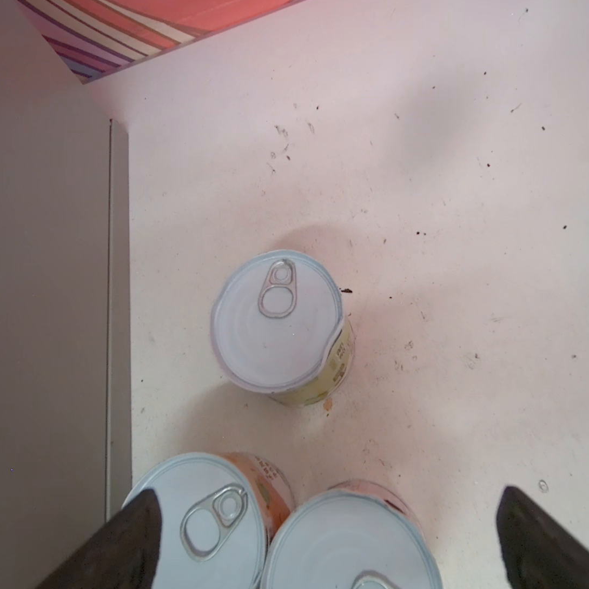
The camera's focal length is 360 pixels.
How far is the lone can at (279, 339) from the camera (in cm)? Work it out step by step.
True size ≈ 7.4 cm
Endpoints: (258, 393), (313, 258)
Size in the image = √((313 − 258)² + (393 − 258)²) = 146 px
Distance = focal length × true size / size in the image = 360 × 7.4 / 146 = 18.2 cm
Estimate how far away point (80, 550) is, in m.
0.07
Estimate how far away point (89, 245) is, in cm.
26.8
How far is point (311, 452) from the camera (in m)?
0.23
